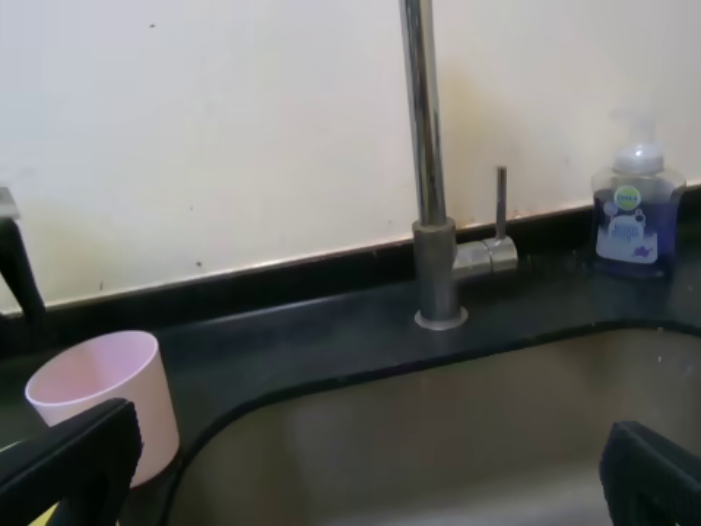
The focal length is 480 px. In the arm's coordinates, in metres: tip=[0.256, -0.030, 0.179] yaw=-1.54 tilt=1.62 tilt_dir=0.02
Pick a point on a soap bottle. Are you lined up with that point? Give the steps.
Soap bottle: at (637, 189)
Going straight down, the gripper lands: below the image
Error right in the image ≈ 0.234 m
Error up in the image ≈ 0.370 m
Image right, in the arm's axes = (cos(yaw), sin(yaw)) = (cos(-1.54), sin(-1.54)) = (0.031, -1.000)
Image up, in the arm's axes = (-sin(yaw), cos(yaw)) = (1.000, 0.031)
Move = error right × image right + error up × image up = 0.234 × (0.031, -1.000) + 0.370 × (1.000, 0.031) = (0.377, -0.223) m
Target = tip + move = (0.256, -0.030) + (0.377, -0.223) = (0.633, -0.253) m
Length of the move = √(0.377² + (-0.223)²) = 0.438 m
Lined up (within 0.02 m)? 0.438 ≥ 0.02, so no
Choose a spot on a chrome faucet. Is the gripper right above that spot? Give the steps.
Chrome faucet: at (449, 262)
Going straight down, the gripper lands: below the image
Error right in the image ≈ 0.043 m
Error up in the image ≈ 0.306 m
Image right, in the arm's axes = (cos(yaw), sin(yaw)) = (cos(-1.54), sin(-1.54)) = (0.031, -1.000)
Image up, in the arm's axes = (-sin(yaw), cos(yaw)) = (1.000, 0.031)
Move = error right × image right + error up × image up = 0.043 × (0.031, -1.000) + 0.306 × (1.000, 0.031) = (0.307, -0.034) m
Target = tip + move = (0.256, -0.030) + (0.307, -0.034) = (0.563, -0.064) m
Length of the move = √(0.307² + (-0.034)²) = 0.309 m
Lined up (within 0.02 m)? 0.309 ≥ 0.02, so no
